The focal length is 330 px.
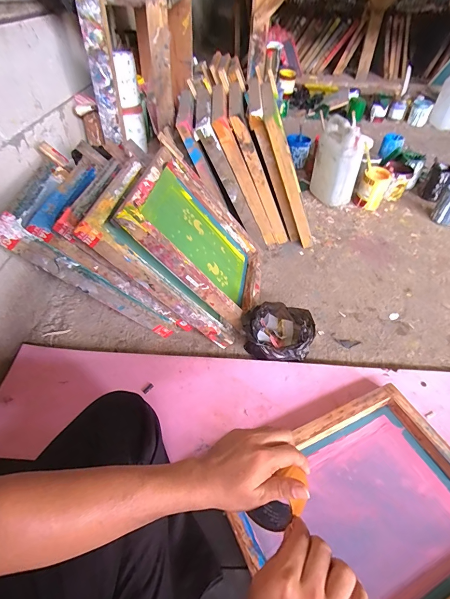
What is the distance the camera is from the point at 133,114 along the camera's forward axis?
0.996m

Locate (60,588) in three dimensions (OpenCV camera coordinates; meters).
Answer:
(-0.215, 0.379, 0.432)

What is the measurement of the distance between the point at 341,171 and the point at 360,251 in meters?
0.323

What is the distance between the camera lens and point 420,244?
1.179 m

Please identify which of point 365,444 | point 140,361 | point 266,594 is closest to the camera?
point 266,594

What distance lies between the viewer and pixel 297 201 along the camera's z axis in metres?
1.058

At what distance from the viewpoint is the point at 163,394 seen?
0.758 metres

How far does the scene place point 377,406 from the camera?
740 mm

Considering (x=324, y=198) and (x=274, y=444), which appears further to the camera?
(x=324, y=198)

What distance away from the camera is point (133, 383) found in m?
0.780

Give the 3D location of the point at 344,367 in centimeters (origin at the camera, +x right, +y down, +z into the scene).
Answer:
(29.8, 17.1, 82.4)

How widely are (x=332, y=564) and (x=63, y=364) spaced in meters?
0.692

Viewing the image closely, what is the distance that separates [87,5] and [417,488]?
49.70 inches

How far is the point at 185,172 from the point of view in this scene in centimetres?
92.5

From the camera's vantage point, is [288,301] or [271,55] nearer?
[288,301]

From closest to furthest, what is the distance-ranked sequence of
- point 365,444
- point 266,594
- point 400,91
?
point 266,594 < point 365,444 < point 400,91

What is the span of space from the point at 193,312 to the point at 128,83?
691 millimetres

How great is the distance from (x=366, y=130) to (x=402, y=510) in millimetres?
1974

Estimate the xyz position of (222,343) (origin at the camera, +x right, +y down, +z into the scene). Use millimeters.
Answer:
(-6, 114, 862)

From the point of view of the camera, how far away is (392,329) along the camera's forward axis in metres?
0.931

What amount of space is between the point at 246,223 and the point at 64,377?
68.7 cm

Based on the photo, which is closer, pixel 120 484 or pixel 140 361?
pixel 120 484

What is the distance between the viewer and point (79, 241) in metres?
0.676
